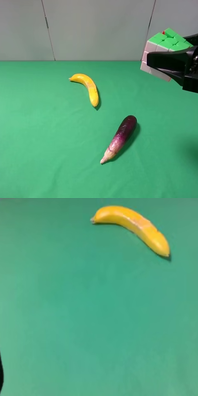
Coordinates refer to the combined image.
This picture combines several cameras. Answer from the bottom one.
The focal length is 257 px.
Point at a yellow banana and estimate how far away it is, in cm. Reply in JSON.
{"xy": [133, 227], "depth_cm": 54.7}
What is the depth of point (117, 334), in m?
0.41
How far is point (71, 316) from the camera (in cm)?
42.8
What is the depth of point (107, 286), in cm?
46.8
